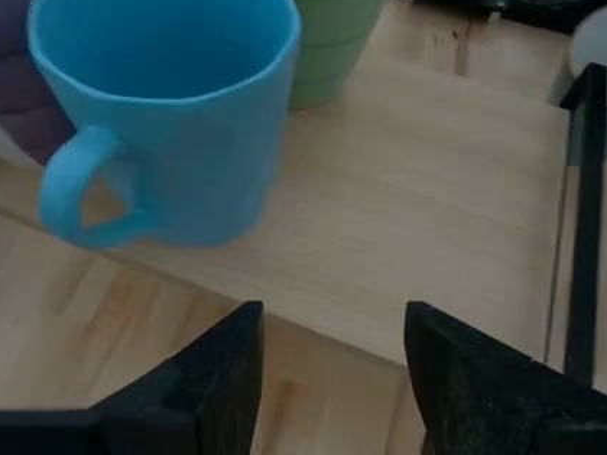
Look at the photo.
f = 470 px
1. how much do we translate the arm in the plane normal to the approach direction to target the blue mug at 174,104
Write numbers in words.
five centimetres to the left and five centimetres up
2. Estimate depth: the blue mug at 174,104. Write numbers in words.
thirteen centimetres
